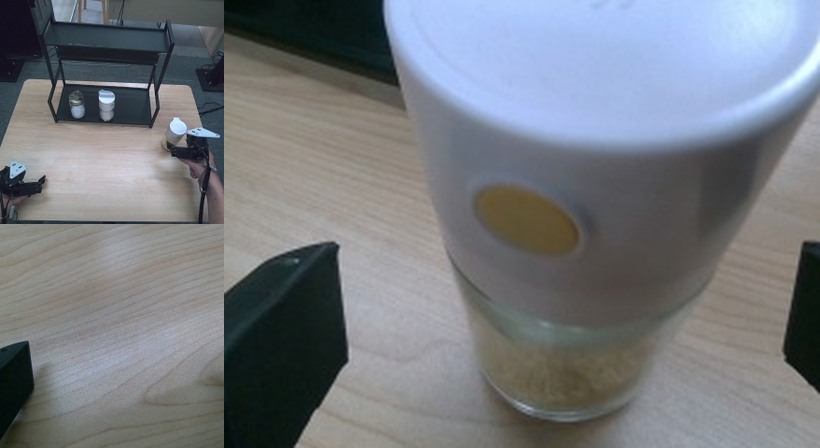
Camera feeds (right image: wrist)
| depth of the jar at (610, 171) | 6.9 centimeters. |
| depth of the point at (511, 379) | 14.5 centimeters. |
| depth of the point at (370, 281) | 19.1 centimeters. |
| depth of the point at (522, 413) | 16.4 centimeters. |
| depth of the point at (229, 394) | 6.1 centimeters. |
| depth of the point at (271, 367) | 7.0 centimeters. |
